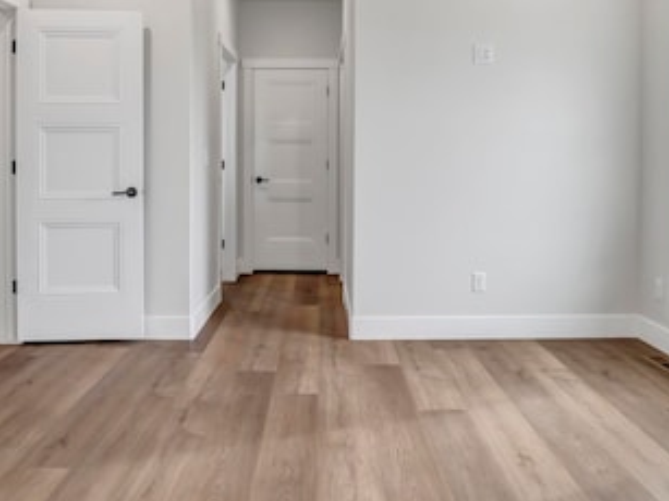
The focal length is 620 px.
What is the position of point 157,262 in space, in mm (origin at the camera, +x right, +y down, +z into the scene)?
(-1063, 53, 3807)

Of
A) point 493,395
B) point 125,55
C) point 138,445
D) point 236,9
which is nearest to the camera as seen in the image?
point 138,445

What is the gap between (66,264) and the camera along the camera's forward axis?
12.2 feet

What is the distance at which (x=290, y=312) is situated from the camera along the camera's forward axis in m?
4.59

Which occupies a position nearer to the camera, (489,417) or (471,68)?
(489,417)

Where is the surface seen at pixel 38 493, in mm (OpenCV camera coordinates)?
(-947, 763, 2112)

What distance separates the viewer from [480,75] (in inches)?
143

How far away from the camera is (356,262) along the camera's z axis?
3.76 m

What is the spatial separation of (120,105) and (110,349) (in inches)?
55.3

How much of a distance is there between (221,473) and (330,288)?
3.31 meters

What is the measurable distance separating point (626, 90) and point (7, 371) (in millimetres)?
3801

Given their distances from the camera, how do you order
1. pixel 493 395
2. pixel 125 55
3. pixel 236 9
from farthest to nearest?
pixel 236 9 → pixel 125 55 → pixel 493 395

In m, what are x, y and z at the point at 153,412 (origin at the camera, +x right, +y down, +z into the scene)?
(-0.77, 0.67, 2.76)

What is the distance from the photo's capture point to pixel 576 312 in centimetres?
383

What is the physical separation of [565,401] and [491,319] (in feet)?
3.29

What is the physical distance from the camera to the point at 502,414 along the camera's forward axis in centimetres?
272

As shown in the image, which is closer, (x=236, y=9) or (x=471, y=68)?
(x=471, y=68)

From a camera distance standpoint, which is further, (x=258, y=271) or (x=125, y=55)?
(x=258, y=271)

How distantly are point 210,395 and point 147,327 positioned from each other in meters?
1.05

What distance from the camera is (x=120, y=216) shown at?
12.1 feet

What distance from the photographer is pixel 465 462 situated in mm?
2298

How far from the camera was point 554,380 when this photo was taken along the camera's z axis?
10.3 ft

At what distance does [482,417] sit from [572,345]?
4.21 ft
